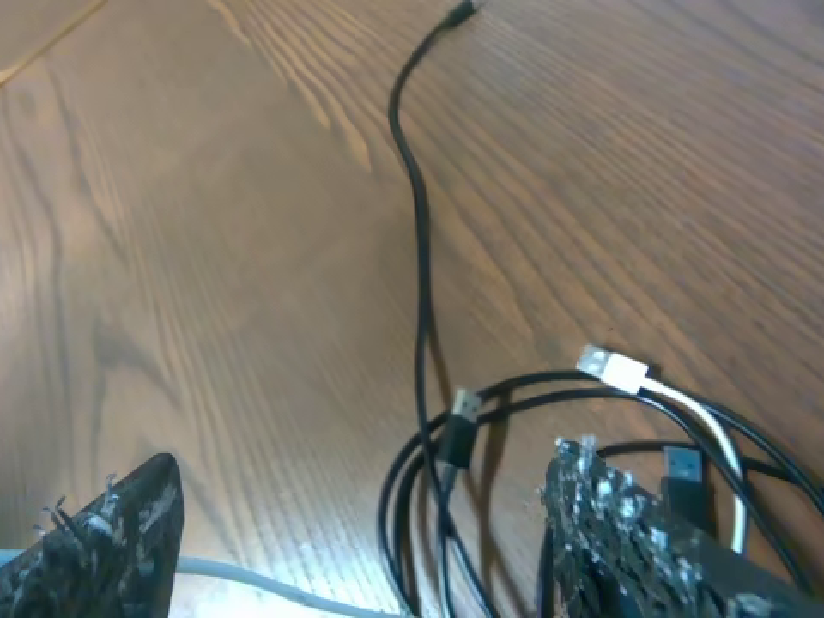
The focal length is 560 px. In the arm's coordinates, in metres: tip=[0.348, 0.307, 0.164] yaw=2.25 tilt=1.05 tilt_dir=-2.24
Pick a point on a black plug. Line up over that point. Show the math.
Black plug: at (462, 412)
Spot straight below the gripper: (504, 601)
Offset right in the picture: about -0.006 m
Offset up in the picture: about 0.075 m
Picture right, in the arm's axes = (cos(yaw), sin(yaw)) = (cos(2.25), sin(2.25)) = (-0.628, 0.778)
Picture up, in the arm's axes = (-sin(yaw), cos(yaw)) = (-0.778, -0.628)
Move = offset right * picture right + offset up * picture up = -0.006 * (-0.628, 0.778) + 0.075 * (-0.778, -0.628) = (-0.055, -0.052) m
New position = tip + move = (0.348, 0.307) + (-0.055, -0.052) = (0.293, 0.255) m
Distance to move = sqrt((-0.055)^2 + (-0.052)^2) = 0.076 m
Lined up already (within 0.02 m)? 0.076 >= 0.02, so no
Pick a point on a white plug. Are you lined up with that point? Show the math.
White plug: at (613, 364)
Spot straight below the gripper: (504, 601)
Offset right in the picture: about 0.062 m
Offset up in the picture: about 0.091 m
Picture right, in the arm's axes = (cos(yaw), sin(yaw)) = (cos(2.25), sin(2.25)) = (-0.628, 0.778)
Picture up, in the arm's axes = (-sin(yaw), cos(yaw)) = (-0.778, -0.628)
Move = offset right * picture right + offset up * picture up = 0.062 * (-0.628, 0.778) + 0.091 * (-0.778, -0.628) = (-0.110, -0.009) m
New position = tip + move = (0.348, 0.307) + (-0.110, -0.009) = (0.238, 0.298) m
Distance to move = sqrt((-0.110)^2 + (-0.009)^2) = 0.110 m
Lined up (within 0.02 m)? 0.110 >= 0.02, so no
